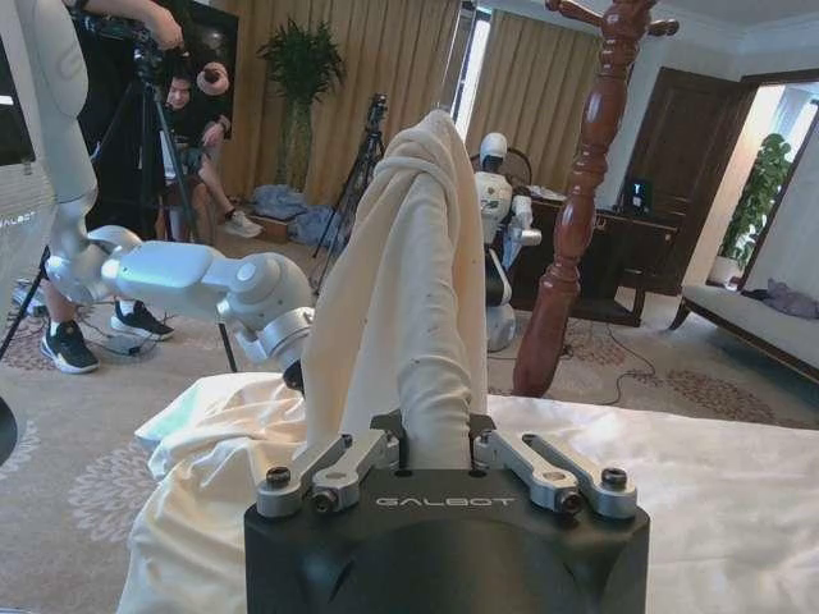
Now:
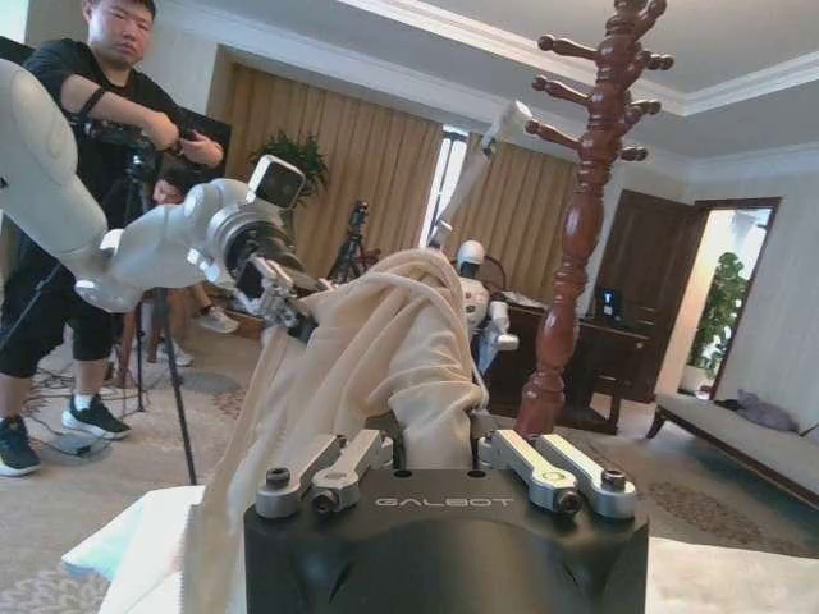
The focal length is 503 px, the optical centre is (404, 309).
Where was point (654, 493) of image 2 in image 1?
[672, 380]
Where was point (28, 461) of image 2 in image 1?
[88, 360]
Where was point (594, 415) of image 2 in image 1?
[617, 308]
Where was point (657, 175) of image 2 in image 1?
[699, 49]
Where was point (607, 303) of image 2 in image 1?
[636, 194]
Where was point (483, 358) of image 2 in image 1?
[506, 256]
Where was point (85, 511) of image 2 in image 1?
[143, 402]
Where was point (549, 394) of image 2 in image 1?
[565, 284]
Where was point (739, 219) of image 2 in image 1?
[789, 95]
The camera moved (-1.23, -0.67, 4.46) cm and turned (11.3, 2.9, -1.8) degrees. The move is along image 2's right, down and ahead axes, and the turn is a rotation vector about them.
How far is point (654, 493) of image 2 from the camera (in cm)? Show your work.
Match in image 1: (672, 380)
Lens distortion: small
With the camera's turn undone = (672, 380) rotated by (-11.3, -2.9, 1.8) degrees = (649, 491)
Shift in x = 649 - 654 = -5 px, too small to triangulate
Estimated depth ≈ 288.1 cm
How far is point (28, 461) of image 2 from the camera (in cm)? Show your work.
Match in image 1: (88, 360)
Lens distortion: small
With the camera's turn undone = (88, 360) rotated by (-11.3, -2.9, 1.8) degrees = (34, 456)
Shift in x = 34 - 28 = 6 px, too small to triangulate
Estimated depth ≈ 166.9 cm
